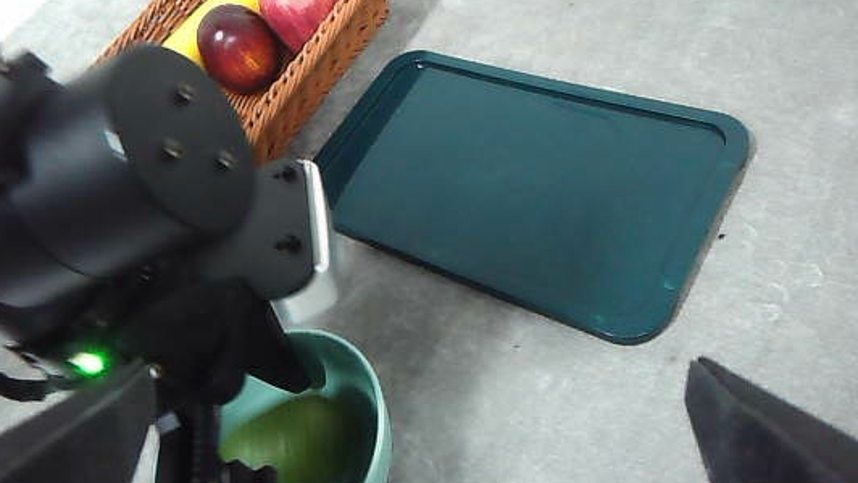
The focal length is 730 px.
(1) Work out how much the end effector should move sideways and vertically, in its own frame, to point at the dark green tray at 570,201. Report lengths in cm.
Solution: 9.2 cm right, 8.4 cm down.
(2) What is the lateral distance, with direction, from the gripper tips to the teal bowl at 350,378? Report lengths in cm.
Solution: 3.5 cm left.
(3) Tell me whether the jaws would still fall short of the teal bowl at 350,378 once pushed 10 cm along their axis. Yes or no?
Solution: Yes.
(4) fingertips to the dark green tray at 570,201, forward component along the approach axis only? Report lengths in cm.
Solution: 30.9 cm.
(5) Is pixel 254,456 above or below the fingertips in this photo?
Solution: Below.
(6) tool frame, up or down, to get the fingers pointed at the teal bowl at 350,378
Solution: Down.
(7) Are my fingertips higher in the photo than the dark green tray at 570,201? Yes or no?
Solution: No.
